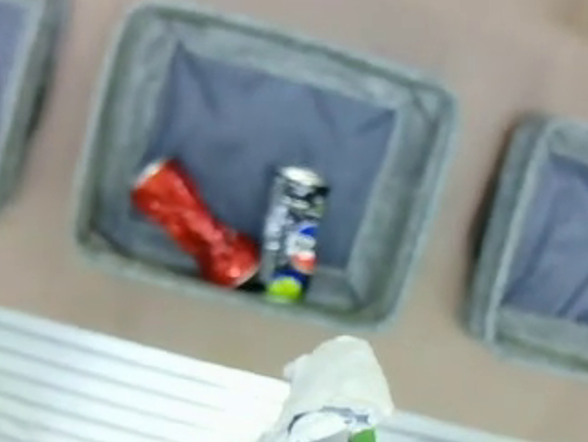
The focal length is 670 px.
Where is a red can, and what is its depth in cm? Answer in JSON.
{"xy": [226, 254], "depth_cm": 56.3}
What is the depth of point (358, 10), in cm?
56.8
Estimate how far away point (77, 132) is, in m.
0.576
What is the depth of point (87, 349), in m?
0.773
